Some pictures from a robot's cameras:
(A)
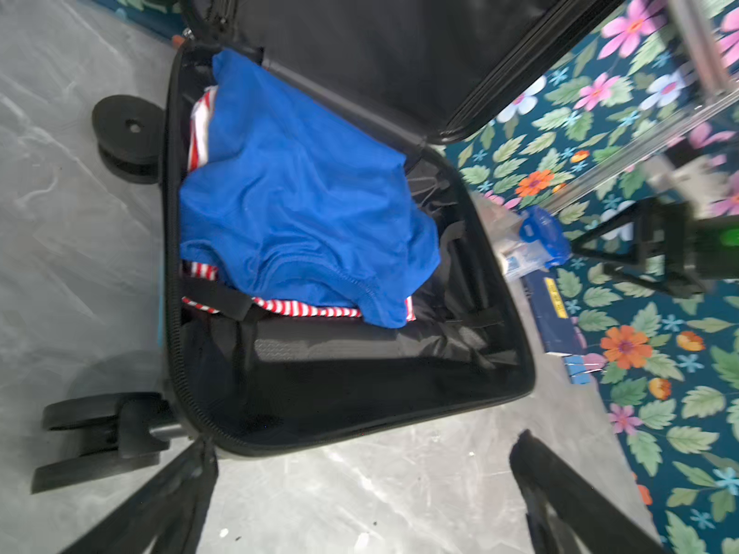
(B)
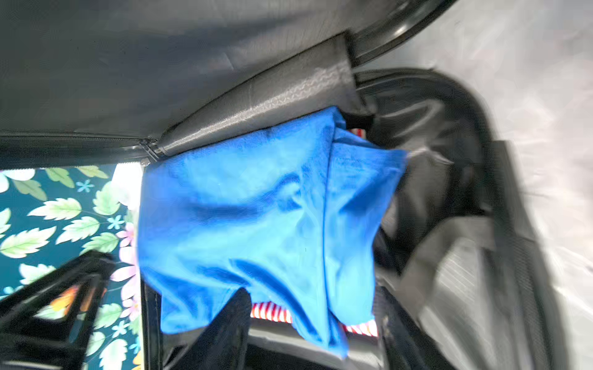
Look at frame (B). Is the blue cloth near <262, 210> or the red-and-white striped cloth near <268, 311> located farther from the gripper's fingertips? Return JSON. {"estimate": "red-and-white striped cloth"}
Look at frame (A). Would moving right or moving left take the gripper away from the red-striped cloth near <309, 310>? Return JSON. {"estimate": "right"}
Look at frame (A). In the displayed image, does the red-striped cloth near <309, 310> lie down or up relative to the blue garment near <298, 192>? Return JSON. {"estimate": "down"}
